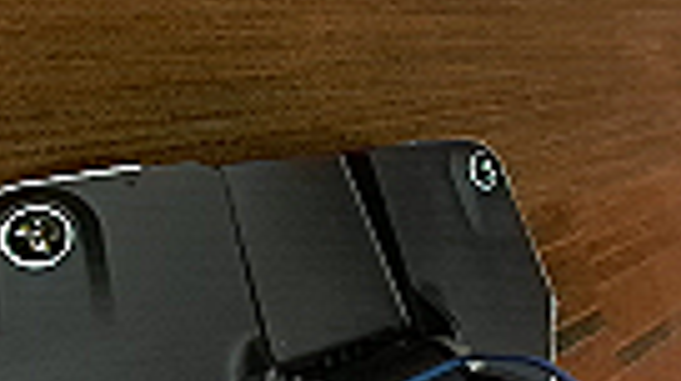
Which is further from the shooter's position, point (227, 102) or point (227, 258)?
point (227, 102)

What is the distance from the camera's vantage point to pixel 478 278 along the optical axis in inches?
23.66

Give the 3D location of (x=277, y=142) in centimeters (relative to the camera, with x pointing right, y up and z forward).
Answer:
(-9.4, 7.2, 68.9)

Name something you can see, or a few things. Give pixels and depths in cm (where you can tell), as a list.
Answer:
- thin blue cable (413, 378)
- wide black plate (147, 303): 42.9 cm

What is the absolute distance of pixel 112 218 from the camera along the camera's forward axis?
1.439 feet

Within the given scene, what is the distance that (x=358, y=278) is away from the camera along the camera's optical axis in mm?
556

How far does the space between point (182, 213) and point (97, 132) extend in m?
0.34

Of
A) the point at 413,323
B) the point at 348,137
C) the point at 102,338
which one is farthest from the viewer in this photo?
the point at 348,137

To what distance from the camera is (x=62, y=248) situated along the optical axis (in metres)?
0.41

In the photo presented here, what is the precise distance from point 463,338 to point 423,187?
19.8cm

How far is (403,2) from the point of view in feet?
3.16

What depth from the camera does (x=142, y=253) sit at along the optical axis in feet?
1.45

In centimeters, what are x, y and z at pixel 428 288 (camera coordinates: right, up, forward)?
(10.8, -12.1, 55.8)

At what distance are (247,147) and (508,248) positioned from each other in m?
0.41

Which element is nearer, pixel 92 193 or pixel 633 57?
pixel 92 193

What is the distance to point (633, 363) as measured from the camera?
0.99m

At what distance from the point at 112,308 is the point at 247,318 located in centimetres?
12.5

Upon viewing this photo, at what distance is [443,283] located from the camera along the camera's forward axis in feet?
1.87
